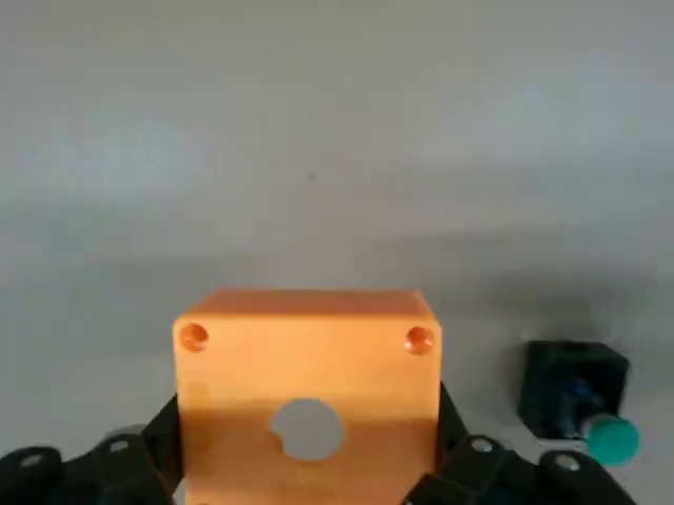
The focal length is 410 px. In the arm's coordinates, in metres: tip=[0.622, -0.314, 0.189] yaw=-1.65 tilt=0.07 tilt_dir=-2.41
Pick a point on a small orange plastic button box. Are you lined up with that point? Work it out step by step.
Small orange plastic button box: pixel (359, 351)
Going straight down, the gripper lands at: (317, 390)
Error right in the image ≈ 0.013 m
Error up in the image ≈ 0.031 m
Image right, in the arm's axes = (cos(yaw), sin(yaw)) = (cos(-1.65), sin(-1.65)) = (-0.079, -0.997)
Image up, in the arm's axes = (-sin(yaw), cos(yaw)) = (0.997, -0.079)
Move = error right * image right + error up * image up = 0.013 * (-0.079, -0.997) + 0.031 * (0.997, -0.079) = (0.030, -0.015) m
Target = tip + move = (0.622, -0.314) + (0.030, -0.015) = (0.652, -0.329) m
Length of the move = sqrt(0.030^2 + (-0.015)^2) = 0.034 m
Lined up (within 0.02 m)? 0.034 >= 0.02, so no
